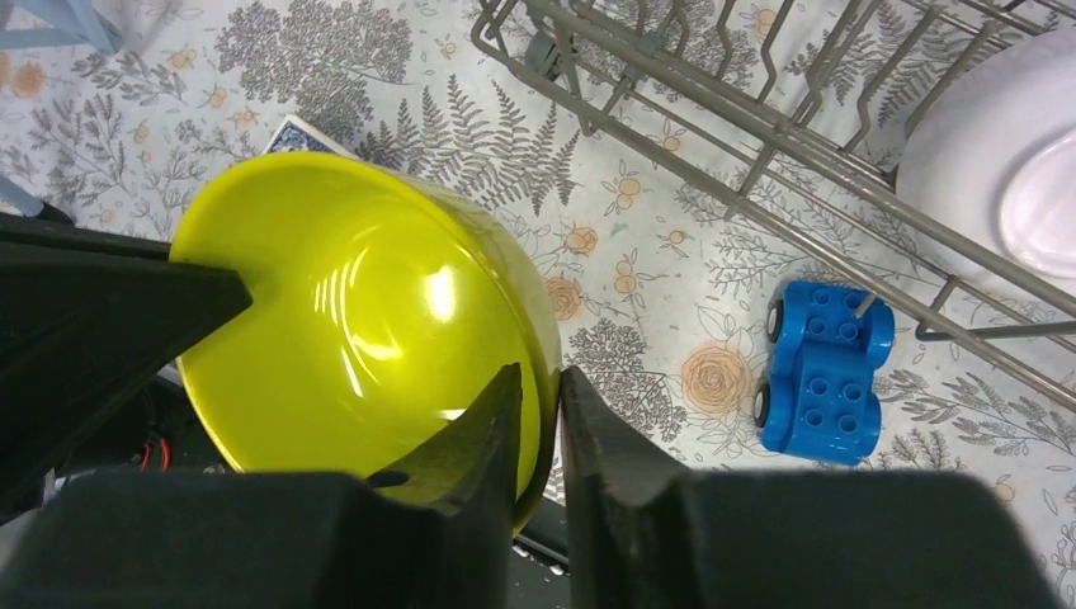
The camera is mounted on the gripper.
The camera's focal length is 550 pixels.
physical length of the blue toy car at 819,367: 0.093 m
the blue toy car at 819,367 z distance from camera: 0.281 m
